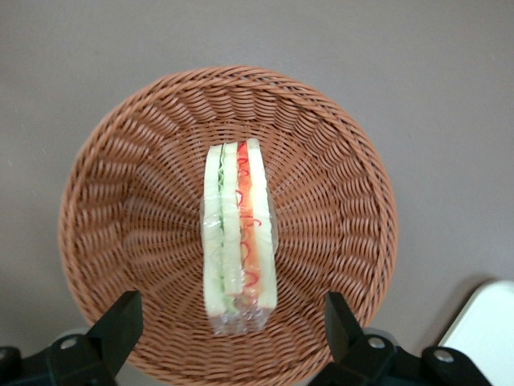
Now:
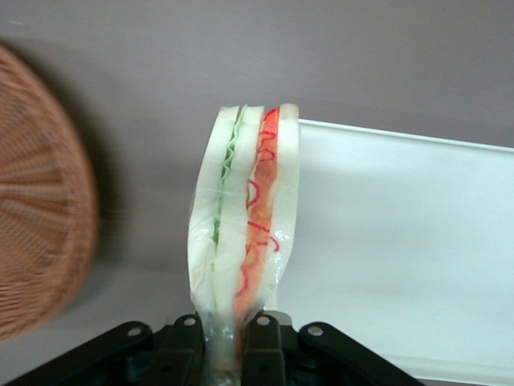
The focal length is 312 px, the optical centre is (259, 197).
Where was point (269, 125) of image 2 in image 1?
moved
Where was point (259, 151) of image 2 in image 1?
moved
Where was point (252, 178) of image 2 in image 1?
moved
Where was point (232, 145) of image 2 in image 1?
moved
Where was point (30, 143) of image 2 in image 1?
[314, 222]
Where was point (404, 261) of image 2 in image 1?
out of view
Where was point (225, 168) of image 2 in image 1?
moved
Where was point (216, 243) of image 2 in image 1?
moved
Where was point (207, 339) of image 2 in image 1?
on the gripper
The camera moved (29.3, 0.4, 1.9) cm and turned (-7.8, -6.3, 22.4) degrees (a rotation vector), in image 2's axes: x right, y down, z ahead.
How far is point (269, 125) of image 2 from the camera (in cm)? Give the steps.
Match in image 1: it moved, so can't triangulate
Estimated depth: about 16.7 cm
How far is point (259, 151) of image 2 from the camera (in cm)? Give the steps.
Match in image 1: it moved, so can't triangulate
Estimated depth: about 15.6 cm
